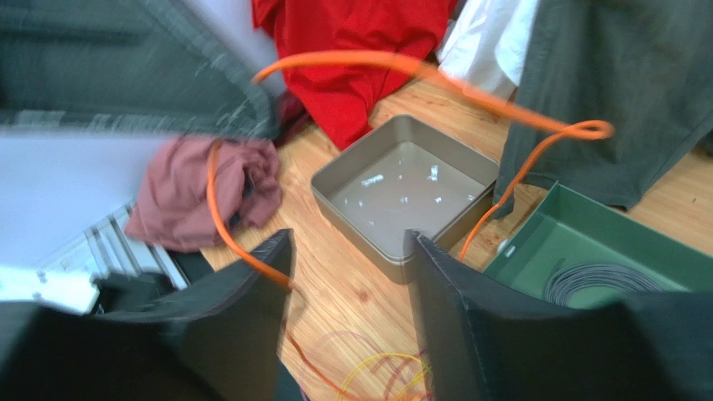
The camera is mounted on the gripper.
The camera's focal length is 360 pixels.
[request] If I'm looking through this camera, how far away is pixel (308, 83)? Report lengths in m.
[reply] approximately 0.612 metres
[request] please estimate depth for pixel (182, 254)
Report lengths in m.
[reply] approximately 0.527 metres
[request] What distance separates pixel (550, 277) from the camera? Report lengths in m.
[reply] approximately 0.393 metres
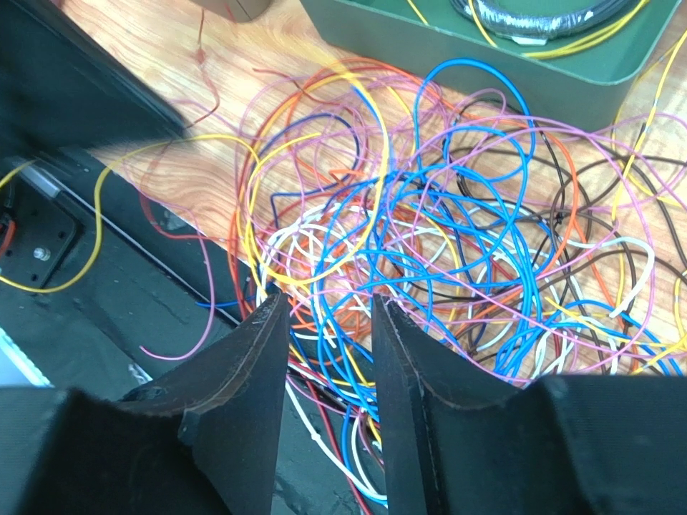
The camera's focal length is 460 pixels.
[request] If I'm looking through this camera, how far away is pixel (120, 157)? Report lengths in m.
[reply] approximately 0.369 metres
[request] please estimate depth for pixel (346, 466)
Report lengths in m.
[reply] approximately 0.261 metres
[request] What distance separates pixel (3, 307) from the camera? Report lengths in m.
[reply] approximately 0.366 metres
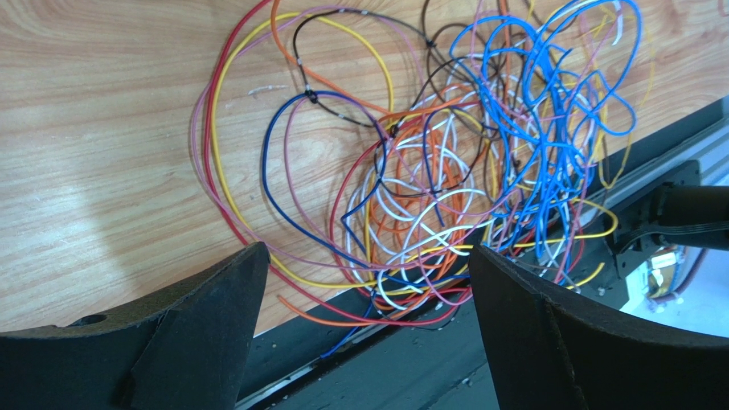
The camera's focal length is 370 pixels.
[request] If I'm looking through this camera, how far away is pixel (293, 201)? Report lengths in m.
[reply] approximately 0.195 metres
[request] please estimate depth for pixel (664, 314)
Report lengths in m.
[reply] approximately 0.430 metres
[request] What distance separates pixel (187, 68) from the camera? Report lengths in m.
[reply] approximately 0.166 metres
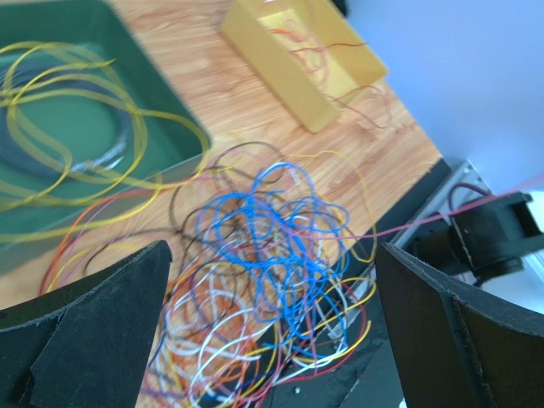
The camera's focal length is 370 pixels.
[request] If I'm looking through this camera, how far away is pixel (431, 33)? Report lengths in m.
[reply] approximately 0.658 metres
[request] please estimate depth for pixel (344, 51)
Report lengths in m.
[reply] approximately 0.602 metres
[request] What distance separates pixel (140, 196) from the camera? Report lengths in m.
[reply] approximately 0.320 metres
